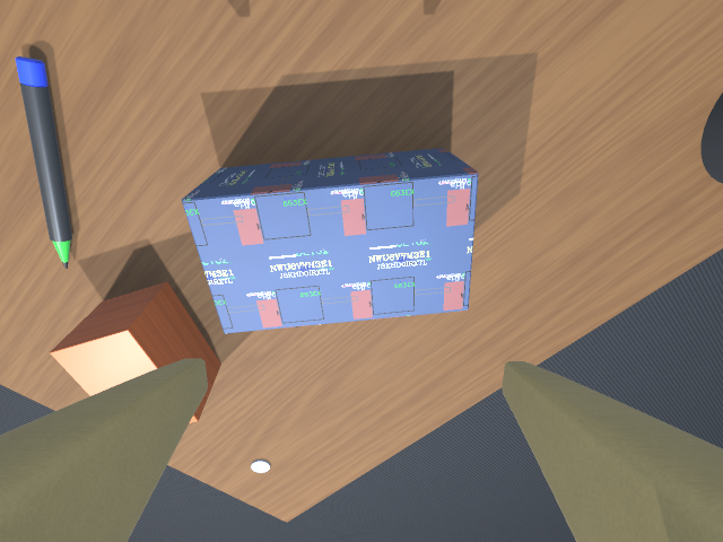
### how much do we shift the wrist sideways to center the fingers on the coin at (260, 465)
10.1 cm left to line up with the coin at (260, 465).

### is the box at (336, 238) more right than the gripper fingers
Write 1 for yes and 0 for no.
0

### Compute the lateral displacement of the block at (133, 341) from the center of the fingertips.
It's 13.8 cm left.

### Need the left-right offset of the spot at pixel (547, 268) wrt the fingertips.
I'd say 14.8 cm right.

### Which way should the end effector shift to line up with the marker at (45, 151), left or right?
Left for the marker at (45, 151).

### Teleop check — nudging the hand 6 cm forward, would it still be short of the marker at (45, 151)? Write 1 for yes and 0 for no.
1

